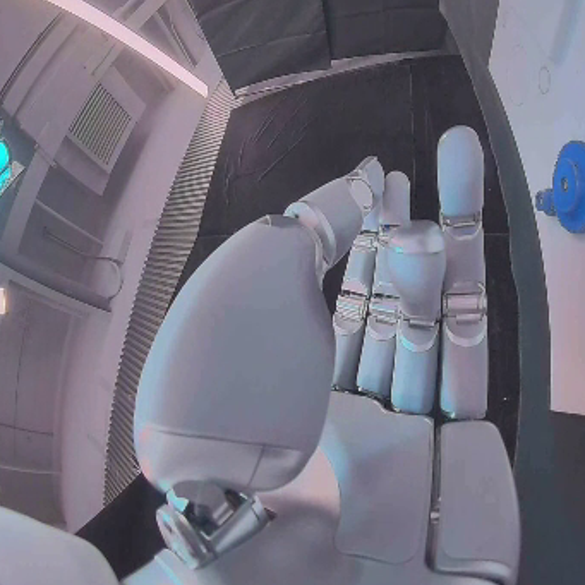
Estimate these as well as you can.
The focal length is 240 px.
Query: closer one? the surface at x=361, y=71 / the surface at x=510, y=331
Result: The surface at x=510, y=331
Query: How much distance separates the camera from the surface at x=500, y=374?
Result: 0.472 m
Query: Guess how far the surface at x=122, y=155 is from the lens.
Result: 1.568 m
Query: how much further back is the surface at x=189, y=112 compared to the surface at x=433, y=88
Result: 0.824 m
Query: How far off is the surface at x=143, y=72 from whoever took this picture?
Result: 1.584 m
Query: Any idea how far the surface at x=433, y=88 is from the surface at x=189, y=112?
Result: 1.680 m
